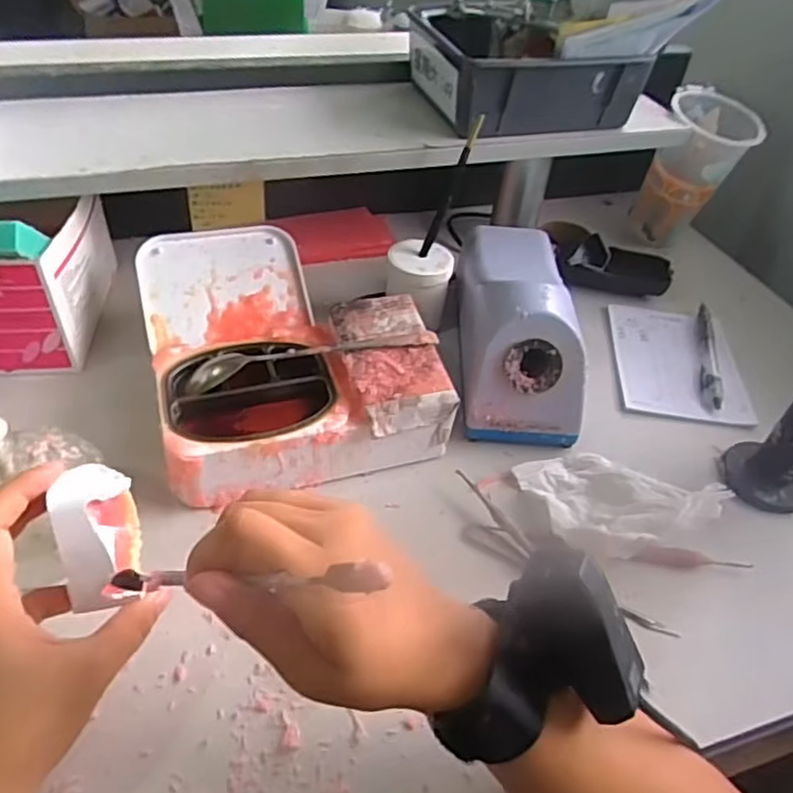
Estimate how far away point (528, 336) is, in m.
0.50
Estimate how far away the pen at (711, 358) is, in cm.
58.9
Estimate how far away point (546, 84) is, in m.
0.55
